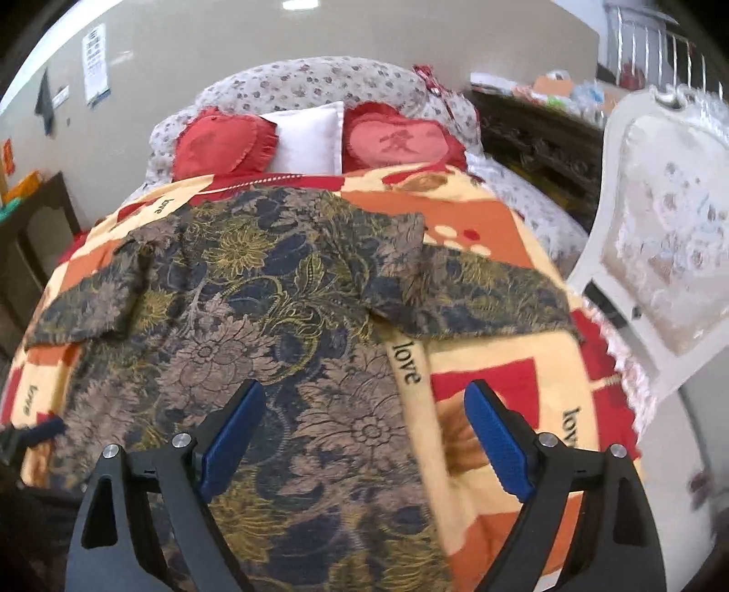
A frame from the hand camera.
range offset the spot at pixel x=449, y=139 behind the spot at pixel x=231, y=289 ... 0.488 m
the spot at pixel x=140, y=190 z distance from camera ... 0.794 m
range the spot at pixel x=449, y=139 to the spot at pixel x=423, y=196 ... 0.536 m
